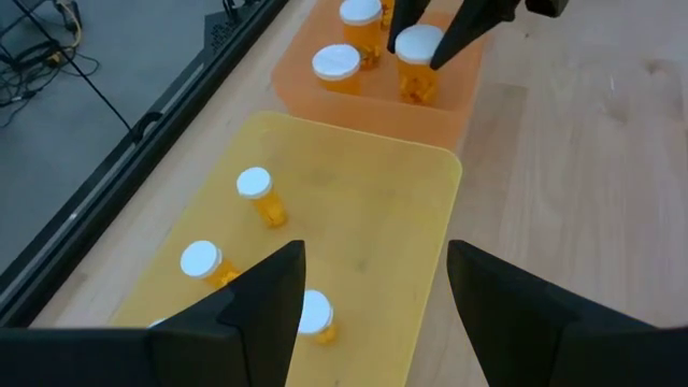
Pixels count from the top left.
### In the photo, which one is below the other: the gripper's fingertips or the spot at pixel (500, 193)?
The gripper's fingertips.

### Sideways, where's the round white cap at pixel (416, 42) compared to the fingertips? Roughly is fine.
Right by 5 cm.

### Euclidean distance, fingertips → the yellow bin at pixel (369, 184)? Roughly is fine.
22 cm.

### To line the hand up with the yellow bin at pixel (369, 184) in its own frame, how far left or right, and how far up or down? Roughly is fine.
Right by 1 cm, down by 4 cm.

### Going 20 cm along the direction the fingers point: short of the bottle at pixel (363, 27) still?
Yes.

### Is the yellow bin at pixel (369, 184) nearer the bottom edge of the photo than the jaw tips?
No.

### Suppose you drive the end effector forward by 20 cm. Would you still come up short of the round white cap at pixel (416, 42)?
Yes.

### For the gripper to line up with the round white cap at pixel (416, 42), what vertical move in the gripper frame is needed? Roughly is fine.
Up by 8 cm.

